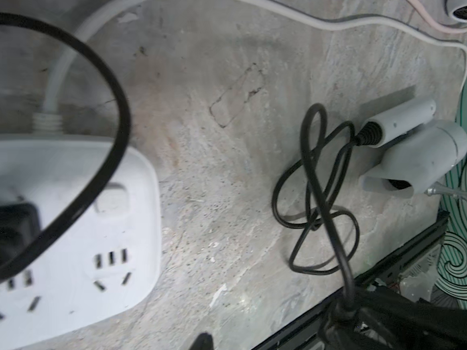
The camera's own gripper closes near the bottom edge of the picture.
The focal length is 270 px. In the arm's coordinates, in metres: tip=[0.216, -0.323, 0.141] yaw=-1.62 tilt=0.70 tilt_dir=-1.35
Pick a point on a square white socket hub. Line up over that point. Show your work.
Square white socket hub: at (96, 273)
Where the gripper would land: (154, 220)
Gap right in the image ≈ -0.041 m
Gap up in the image ≈ -0.009 m
Image right, in the arm's axes = (cos(yaw), sin(yaw)) = (cos(-1.62), sin(-1.62)) = (-0.049, -0.999)
Image up, in the arm's axes = (-sin(yaw), cos(yaw)) = (0.999, -0.049)
Move = gap right * image right + gap up * image up = -0.041 * (-0.049, -0.999) + (-0.009) * (0.999, -0.049) = (-0.007, 0.041) m
New position = tip + move = (0.216, -0.323) + (-0.007, 0.041) = (0.209, -0.282) m
Distance to move = sqrt((-0.007)^2 + 0.041^2) = 0.042 m
Lined up before moving (within 0.02 m)? 0.042 >= 0.02, so no
